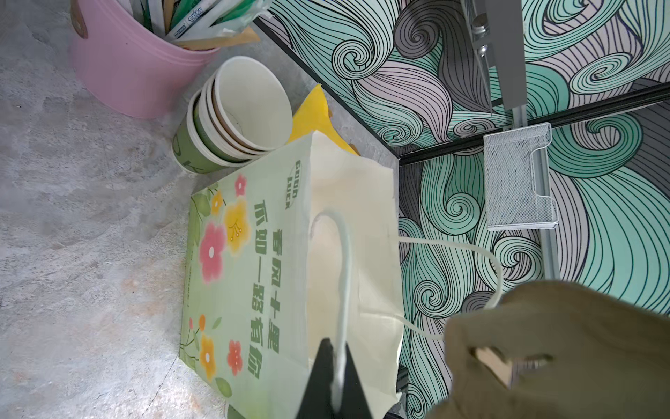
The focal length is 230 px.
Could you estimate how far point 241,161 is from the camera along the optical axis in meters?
0.28

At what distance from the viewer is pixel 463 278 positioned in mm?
766

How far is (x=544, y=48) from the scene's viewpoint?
1.646ft

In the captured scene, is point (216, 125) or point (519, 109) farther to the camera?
point (519, 109)

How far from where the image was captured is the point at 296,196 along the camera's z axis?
0.509ft

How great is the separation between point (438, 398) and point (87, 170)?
3.197 feet

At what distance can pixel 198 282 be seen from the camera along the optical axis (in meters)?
0.27

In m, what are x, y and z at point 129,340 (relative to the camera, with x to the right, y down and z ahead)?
(-0.237, 0.140, 0.276)

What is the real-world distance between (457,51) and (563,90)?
1.014ft

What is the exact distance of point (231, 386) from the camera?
189 mm

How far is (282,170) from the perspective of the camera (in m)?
0.17

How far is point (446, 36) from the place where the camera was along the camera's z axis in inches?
20.16

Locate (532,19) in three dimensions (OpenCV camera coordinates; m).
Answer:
(0.392, -0.352, 0.454)

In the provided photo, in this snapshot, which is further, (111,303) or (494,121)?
(494,121)

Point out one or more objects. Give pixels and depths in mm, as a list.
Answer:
- yellow napkins [313, 114]: 477 mm

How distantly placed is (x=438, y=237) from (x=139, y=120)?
851mm

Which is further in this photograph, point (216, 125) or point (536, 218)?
point (536, 218)

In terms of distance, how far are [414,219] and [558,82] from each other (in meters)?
0.52
